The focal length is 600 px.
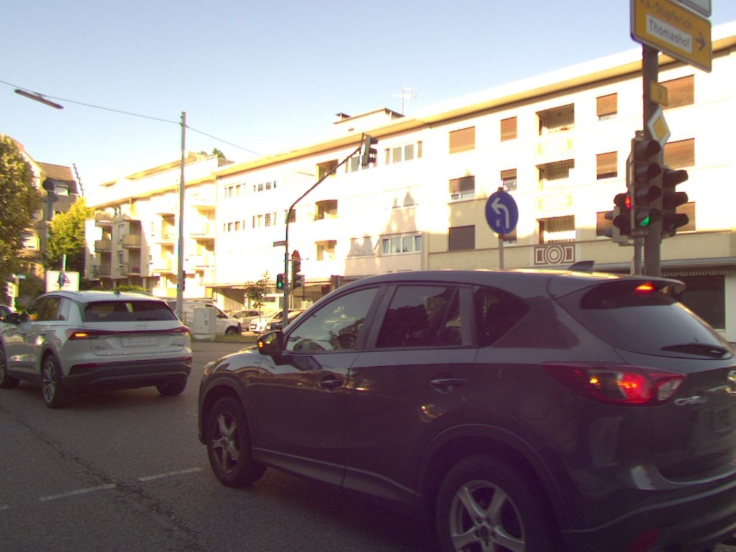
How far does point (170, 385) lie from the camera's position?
8895 mm

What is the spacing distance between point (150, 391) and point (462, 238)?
26.6 m

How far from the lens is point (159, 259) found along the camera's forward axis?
5818cm

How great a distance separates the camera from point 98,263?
67380 mm

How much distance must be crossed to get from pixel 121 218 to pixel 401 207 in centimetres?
4014

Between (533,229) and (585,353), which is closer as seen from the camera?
(585,353)

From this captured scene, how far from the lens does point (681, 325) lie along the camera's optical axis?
109 inches

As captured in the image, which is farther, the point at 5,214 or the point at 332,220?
the point at 5,214

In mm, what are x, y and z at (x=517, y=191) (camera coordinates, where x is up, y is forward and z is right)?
(4771, 34144, 8688)

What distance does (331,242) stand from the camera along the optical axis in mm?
41259

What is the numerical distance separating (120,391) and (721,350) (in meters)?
7.60

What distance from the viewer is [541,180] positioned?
31.6 m

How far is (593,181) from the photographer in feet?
92.9

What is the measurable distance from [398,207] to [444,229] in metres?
4.01

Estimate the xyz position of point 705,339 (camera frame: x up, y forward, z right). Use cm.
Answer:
(-29, 269, 160)

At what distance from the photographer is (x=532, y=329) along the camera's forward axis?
285 centimetres

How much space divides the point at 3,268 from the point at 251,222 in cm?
1757

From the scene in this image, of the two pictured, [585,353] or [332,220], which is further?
[332,220]

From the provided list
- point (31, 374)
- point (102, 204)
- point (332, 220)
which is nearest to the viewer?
point (31, 374)

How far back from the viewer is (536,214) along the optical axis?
3034 cm

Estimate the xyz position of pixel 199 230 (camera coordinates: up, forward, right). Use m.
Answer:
(3.64, 51.77, -13.85)

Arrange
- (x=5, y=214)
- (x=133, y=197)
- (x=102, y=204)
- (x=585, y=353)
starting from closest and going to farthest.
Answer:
1. (x=585, y=353)
2. (x=5, y=214)
3. (x=133, y=197)
4. (x=102, y=204)

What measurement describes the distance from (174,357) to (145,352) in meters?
0.41
